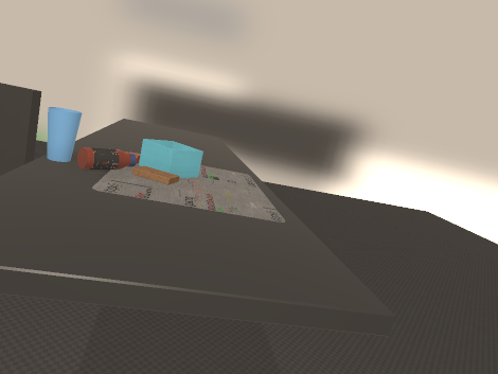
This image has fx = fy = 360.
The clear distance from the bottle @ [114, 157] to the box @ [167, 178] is 13 millimeters.
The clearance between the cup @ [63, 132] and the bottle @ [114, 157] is 33 millimeters.
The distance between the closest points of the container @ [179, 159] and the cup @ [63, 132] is 153 millimeters.
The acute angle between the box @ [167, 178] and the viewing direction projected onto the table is 78 degrees.
